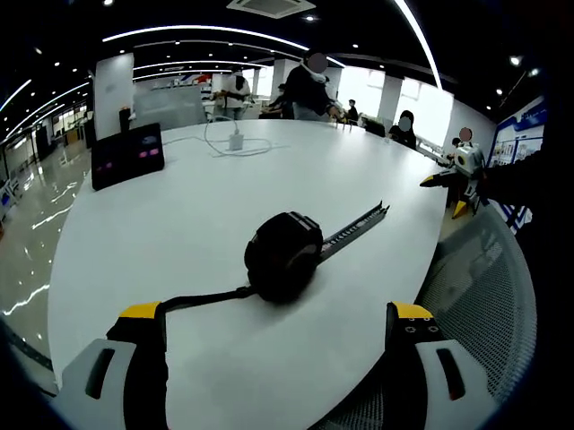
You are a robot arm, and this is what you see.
nearest to cam (the surface at (404, 206)|the surface at (228, 233)): The surface at (228, 233).
nearest to cam (the surface at (230, 348)|the surface at (339, 78)): The surface at (230, 348).
nearest to cam (the surface at (167, 198)|the surface at (234, 81)): The surface at (167, 198).
Euclidean distance the surface at (339, 78) to the surface at (230, 348): 6742 mm.
